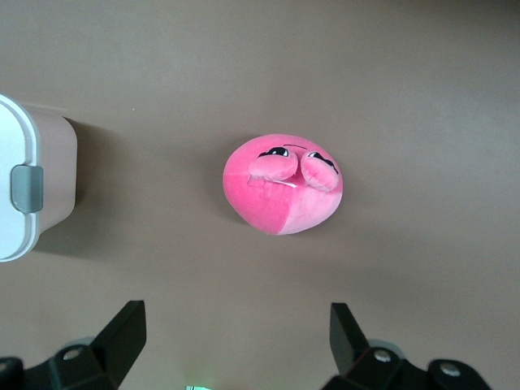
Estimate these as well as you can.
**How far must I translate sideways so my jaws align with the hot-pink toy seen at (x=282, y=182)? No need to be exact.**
right by 0.04 m

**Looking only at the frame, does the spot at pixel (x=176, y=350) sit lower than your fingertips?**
yes

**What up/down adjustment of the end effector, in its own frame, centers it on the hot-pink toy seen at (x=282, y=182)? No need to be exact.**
up by 0.05 m

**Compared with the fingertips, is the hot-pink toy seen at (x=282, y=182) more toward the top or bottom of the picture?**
top

